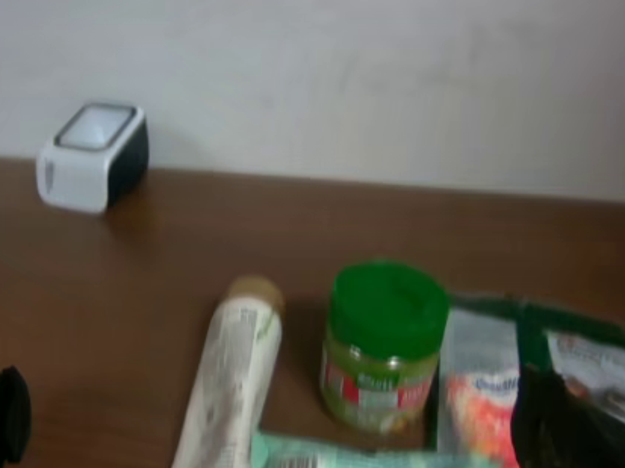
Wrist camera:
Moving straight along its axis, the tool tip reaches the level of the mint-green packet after 0.099 m.
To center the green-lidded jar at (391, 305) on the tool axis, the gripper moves 0.072 m right and 0.082 m down.
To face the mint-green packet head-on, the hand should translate 0.021 m right and 0.140 m down.
